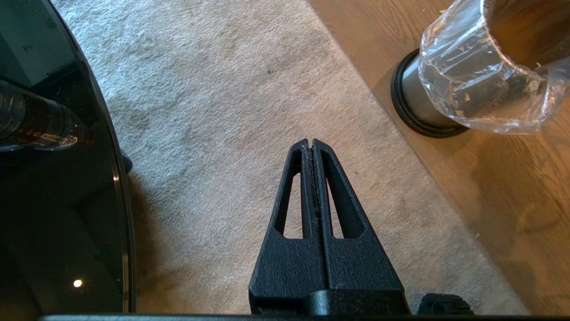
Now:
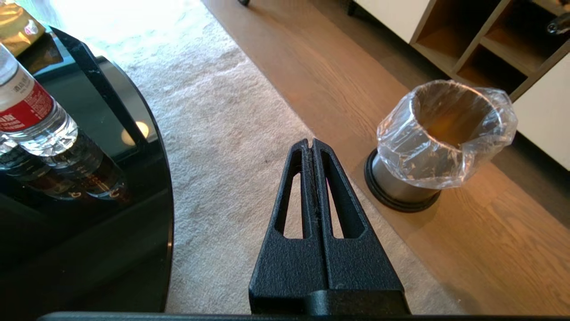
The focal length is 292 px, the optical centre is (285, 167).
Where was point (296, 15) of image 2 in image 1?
out of view
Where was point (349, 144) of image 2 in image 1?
[375, 46]
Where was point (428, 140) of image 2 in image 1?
[499, 61]
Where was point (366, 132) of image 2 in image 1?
[399, 30]
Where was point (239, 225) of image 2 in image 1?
[239, 152]
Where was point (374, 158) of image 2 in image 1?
[406, 68]
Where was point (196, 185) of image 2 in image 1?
[185, 103]
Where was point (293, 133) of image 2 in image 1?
[303, 32]
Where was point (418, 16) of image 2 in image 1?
out of view
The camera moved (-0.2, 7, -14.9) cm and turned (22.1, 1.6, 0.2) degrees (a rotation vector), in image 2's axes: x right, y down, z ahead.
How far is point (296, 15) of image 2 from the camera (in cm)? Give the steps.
Same point in image 1: out of view, so can't triangulate
Depth by eye ≈ 128.6 cm
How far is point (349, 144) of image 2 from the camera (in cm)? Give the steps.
Same point in image 1: (375, 46)
Lens distortion: small
With the camera's turn undone = (375, 46) rotated by (-22.1, -1.6, -0.2) degrees = (359, 165)
Parallax in y = 165 - 144 = 21 px
Pixels from centre = 165 - 167 = -2 px
Depth = (focal length · move down - pixels from centre · move ahead) / parallax = (292 · 7 - (-2) · (-14.9)) / 21 = (2044 - 29.8) / 21 = 2014.2 / 21 = 95.9 cm
